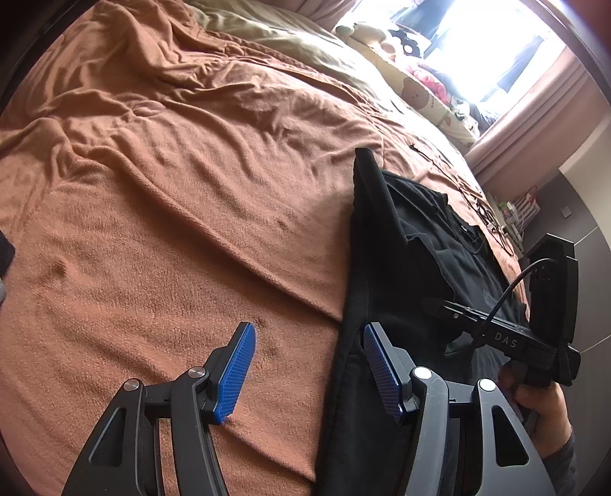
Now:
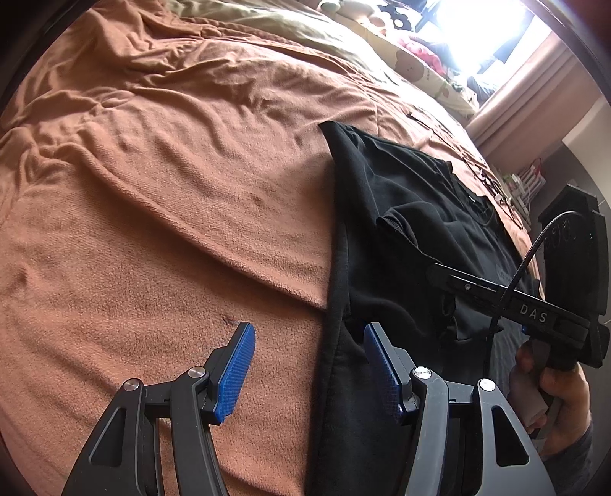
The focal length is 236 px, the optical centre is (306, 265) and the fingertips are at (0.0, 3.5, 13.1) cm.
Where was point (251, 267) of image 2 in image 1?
[280, 281]
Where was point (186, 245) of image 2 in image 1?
[227, 258]
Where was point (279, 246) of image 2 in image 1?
[300, 265]
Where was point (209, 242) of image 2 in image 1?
[247, 258]
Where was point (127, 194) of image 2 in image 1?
[173, 207]
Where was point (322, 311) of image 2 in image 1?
[335, 320]
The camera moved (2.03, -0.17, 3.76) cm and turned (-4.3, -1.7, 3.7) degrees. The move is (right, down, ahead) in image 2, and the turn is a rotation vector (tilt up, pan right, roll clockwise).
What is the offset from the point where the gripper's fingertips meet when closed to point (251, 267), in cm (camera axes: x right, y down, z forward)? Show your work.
Same point in image 1: (280, 281)
Lens distortion: small
With the camera's turn undone = (280, 281) rotated by (4.3, 1.7, -3.7) degrees = (288, 265)
Shift in x = 288 - 251 = 37 px
Pixels from centre = 288 - 306 = -18 px
Depth = (focal length * move right - pixels from centre * move ahead) / shift = (236 * 2.03 - (-18) * 3.76) / 37 = (479.08 - (-67.68)) / 37 = 546.76 / 37 = 14.8 cm
Right of the camera = (x - centre x) * depth / focal length = (251 - 306) * 14.8 / 236 = -3.4 cm
Down from the camera = (y - centre y) * depth / focal length = (267 - 265) * 14.8 / 236 = 0.1 cm
Offset = (right, down, depth) - fingertips = (-3.4, 0.1, 14.8) - (0.0, 3.5, 13.1) = (-3.4, -3.4, 1.7) cm
Is that point where the fingertips would close? no
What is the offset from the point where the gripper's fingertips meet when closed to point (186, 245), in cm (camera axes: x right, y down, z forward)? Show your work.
Same point in image 1: (227, 258)
Lens distortion: too large to triangulate
Estimated depth ≈ 14.1 cm
Right of the camera ≈ -7.9 cm
Down from the camera ≈ -1.3 cm
Offset = (right, down, depth) - fingertips = (-7.9, -1.3, 14.1) - (0.0, 3.5, 13.1) = (-7.9, -4.8, 1.0) cm
Is that point where the fingertips would close? no
